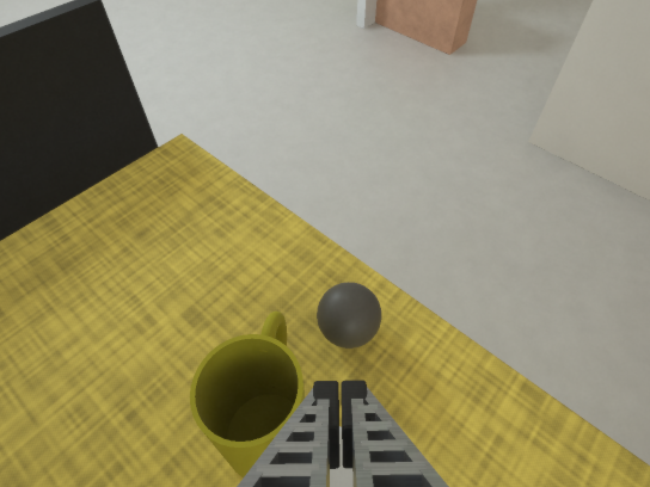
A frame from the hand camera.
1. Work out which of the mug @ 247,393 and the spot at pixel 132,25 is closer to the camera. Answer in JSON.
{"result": "mug @ 247,393"}
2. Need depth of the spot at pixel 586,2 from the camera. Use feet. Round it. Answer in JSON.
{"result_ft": 7}
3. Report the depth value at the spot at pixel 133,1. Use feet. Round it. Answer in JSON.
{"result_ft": 7}
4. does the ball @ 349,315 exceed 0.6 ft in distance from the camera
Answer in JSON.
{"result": true}
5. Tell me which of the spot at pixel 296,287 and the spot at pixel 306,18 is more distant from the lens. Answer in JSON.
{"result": "spot at pixel 306,18"}
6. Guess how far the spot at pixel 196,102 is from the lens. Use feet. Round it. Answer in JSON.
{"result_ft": 6}
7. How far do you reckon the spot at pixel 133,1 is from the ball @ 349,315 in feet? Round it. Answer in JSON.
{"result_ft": 8}
